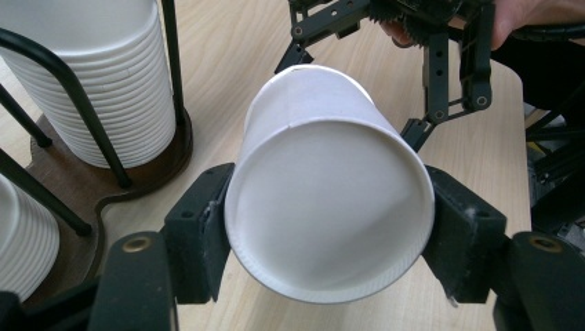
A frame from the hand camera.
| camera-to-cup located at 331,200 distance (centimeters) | 8 |
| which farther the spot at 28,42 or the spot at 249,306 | spot at 249,306 |
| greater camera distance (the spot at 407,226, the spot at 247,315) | spot at 247,315 |
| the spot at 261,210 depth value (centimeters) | 8 |
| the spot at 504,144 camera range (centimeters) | 34 |
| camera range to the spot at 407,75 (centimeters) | 37 |
